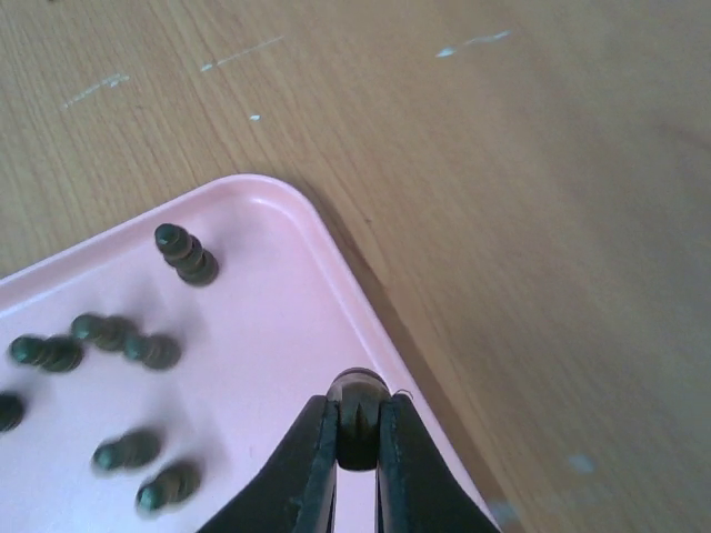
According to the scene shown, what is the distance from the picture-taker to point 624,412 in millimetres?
181

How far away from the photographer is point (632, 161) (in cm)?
21.5

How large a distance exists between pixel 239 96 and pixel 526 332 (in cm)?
17.8

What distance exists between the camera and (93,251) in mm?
183

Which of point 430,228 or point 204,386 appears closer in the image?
point 204,386

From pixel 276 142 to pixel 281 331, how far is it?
9.2cm

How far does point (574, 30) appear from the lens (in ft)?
0.780

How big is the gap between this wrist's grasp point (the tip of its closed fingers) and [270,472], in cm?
3.9

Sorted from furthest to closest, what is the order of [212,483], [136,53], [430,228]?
[136,53] > [430,228] > [212,483]

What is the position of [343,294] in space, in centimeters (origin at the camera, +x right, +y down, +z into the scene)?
(-0.5, 1.3, 18.8)

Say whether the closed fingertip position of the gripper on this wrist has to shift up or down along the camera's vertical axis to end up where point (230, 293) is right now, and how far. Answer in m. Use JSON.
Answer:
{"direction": "up", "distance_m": 0.022}

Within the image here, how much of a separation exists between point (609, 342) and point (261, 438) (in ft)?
0.503

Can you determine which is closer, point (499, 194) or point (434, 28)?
point (499, 194)

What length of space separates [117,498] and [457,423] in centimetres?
13.5

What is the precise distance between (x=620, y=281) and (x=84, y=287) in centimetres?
23.8

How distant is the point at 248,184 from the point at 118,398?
10.3 centimetres

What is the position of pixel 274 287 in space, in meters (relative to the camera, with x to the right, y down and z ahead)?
(-0.035, 0.009, 0.189)

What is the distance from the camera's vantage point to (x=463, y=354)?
0.610ft

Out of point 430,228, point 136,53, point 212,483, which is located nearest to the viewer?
point 212,483

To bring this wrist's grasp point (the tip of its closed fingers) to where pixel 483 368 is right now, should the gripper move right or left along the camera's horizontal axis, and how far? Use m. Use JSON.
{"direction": "right", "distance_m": 0.053}

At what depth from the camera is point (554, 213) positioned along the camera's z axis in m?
0.206

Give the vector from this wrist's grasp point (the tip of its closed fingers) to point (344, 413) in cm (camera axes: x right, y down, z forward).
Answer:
(-0.3, -0.4, -0.9)

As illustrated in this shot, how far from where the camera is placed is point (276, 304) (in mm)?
187

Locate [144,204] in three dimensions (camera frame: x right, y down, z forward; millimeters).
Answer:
(-98, -28, 201)

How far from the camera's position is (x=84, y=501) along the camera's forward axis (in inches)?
6.44

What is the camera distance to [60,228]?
196 mm

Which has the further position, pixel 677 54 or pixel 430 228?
pixel 677 54
